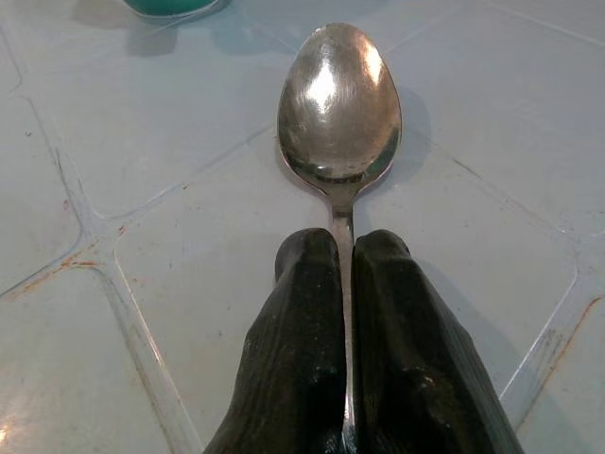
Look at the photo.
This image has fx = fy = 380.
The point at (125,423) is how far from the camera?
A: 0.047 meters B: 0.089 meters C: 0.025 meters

B

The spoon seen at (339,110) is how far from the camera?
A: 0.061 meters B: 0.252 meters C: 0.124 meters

C

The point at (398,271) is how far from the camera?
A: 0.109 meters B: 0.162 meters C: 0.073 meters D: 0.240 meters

C

